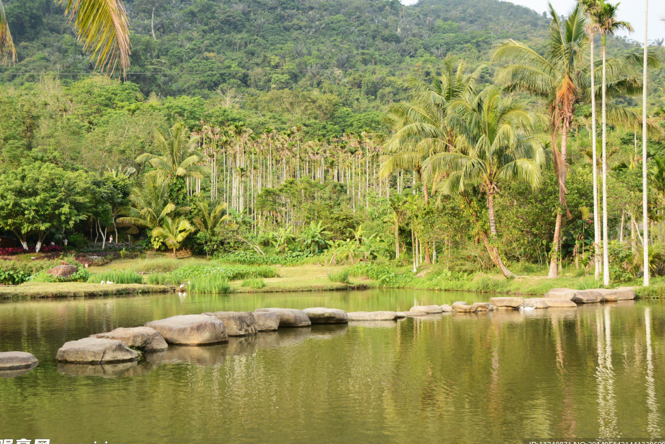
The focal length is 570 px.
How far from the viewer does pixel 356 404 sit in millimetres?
7985

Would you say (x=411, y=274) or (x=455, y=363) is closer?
(x=455, y=363)

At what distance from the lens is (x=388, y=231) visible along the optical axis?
106ft

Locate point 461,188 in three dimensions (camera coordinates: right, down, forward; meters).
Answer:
(5.26, -1.38, 23.25)

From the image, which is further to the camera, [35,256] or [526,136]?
[35,256]

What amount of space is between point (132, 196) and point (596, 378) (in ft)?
116

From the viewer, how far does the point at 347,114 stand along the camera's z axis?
6994 centimetres

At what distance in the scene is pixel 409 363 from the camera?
34.1ft

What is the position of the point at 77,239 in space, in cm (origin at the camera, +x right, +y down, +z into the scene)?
(-1681, 115, 3762)

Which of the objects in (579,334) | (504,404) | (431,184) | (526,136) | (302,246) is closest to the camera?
(504,404)

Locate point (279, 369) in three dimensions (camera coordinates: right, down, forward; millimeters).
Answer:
(-938, 2609, 10091)

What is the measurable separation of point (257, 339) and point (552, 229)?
58.6 feet

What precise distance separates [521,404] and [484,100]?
18739 mm

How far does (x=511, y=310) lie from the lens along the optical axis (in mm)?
18308

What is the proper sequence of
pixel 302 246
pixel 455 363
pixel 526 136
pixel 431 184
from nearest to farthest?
pixel 455 363 → pixel 526 136 → pixel 431 184 → pixel 302 246

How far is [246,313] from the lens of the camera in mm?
14363

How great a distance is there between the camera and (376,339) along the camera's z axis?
13146 mm

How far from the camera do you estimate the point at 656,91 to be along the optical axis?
57985mm

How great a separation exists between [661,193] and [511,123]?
732cm

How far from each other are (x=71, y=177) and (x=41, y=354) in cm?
2679

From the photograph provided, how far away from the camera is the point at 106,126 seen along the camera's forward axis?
169 ft

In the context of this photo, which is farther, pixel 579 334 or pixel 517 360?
pixel 579 334

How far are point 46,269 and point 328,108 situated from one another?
155 ft
